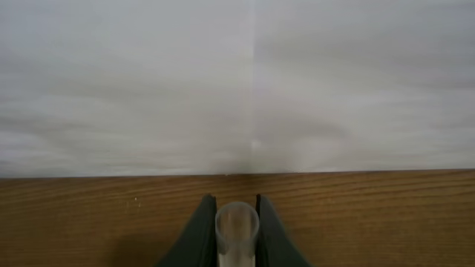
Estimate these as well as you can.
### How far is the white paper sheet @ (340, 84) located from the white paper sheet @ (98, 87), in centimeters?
About 25.6 centimetres.

